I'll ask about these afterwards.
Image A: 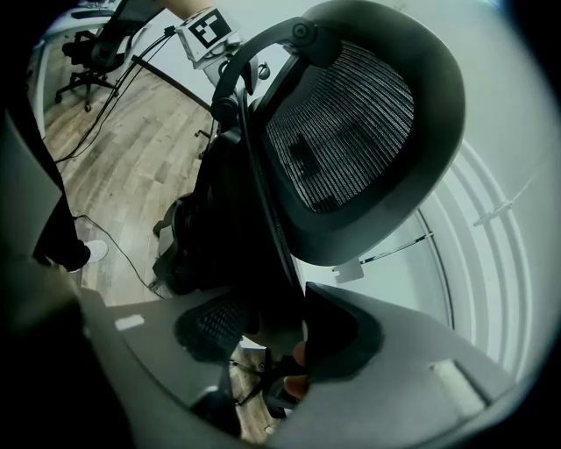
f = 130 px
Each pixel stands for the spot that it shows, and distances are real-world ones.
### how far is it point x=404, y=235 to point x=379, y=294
Approximately 0.621 m

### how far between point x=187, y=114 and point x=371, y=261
Approximately 2.965 m

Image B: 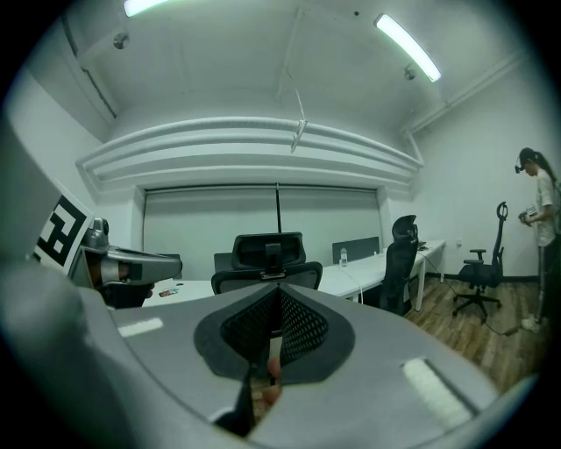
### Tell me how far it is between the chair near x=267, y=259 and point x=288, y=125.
Approximately 1.050 m

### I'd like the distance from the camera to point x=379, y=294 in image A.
Approximately 1.005 m

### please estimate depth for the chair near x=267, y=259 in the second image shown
Approximately 0.478 m

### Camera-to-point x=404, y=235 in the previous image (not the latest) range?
Approximately 1.019 m

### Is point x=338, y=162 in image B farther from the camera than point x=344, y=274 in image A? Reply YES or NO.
YES

